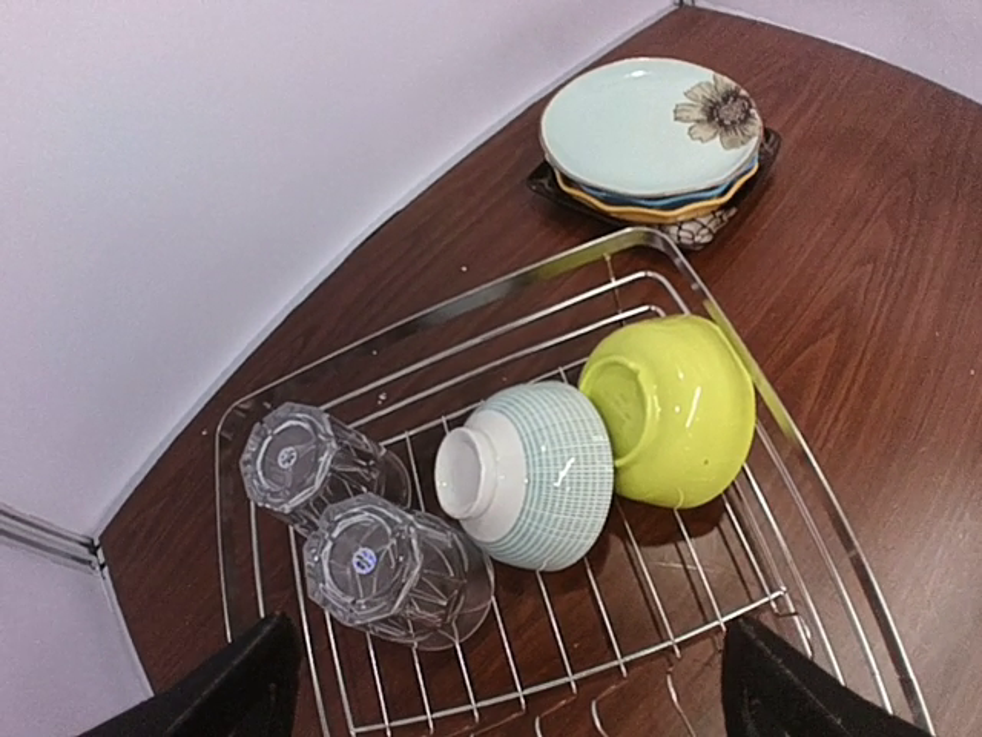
> To remove the part of the yellow plate at (646,215) from the shot by discarding one half, left or right, which half goes?
right
> If a printed copy of the photo were rotated by 180 degrees once, where would the lime-green bowl at (669,387) be, right or left?
left
> To set a sponge in the same half of the image as the lime-green bowl at (669,387), should the robot put it in the right or left half?
right
